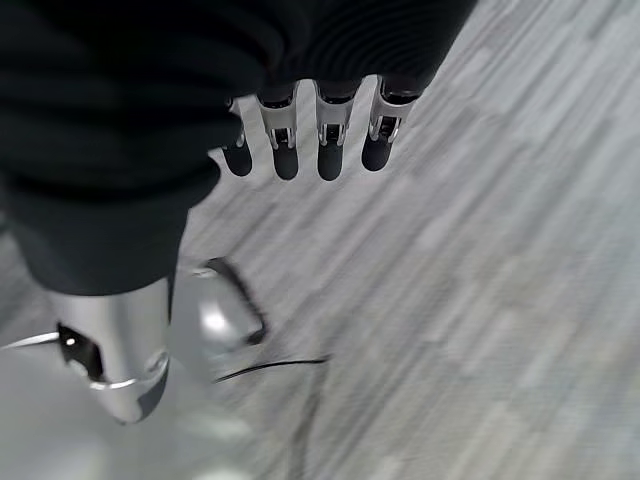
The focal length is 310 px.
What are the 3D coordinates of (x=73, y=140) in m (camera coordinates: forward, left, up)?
(0.050, 0.036, 0.018)

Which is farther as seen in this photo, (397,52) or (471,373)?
(471,373)

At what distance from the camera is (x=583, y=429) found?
0.575 meters

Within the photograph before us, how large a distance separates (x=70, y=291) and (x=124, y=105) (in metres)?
0.047

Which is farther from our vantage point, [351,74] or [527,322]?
[527,322]

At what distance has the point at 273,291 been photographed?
0.590 metres

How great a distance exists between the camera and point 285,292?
59.1 centimetres

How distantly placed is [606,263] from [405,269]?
400 millimetres

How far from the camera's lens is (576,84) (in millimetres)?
684

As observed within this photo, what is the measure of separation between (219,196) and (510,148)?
1.970 ft

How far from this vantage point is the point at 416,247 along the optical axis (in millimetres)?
617

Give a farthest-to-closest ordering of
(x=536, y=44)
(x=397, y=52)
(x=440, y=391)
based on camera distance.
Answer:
(x=536, y=44)
(x=440, y=391)
(x=397, y=52)

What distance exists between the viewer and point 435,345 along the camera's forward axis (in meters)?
0.589

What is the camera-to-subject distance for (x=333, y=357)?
57.9 centimetres

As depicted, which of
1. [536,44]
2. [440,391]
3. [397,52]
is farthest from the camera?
[536,44]

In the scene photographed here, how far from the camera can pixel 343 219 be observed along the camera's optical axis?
621mm

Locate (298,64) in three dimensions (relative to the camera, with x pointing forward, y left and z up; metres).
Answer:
(0.068, 0.001, 0.040)

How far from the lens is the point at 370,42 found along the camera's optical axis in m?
0.067

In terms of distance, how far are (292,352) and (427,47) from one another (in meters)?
0.556

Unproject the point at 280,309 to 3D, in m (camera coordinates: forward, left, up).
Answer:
(0.586, 0.043, -0.104)

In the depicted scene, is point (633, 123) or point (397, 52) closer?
point (397, 52)

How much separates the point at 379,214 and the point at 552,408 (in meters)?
0.477

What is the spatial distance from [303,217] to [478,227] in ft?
1.136
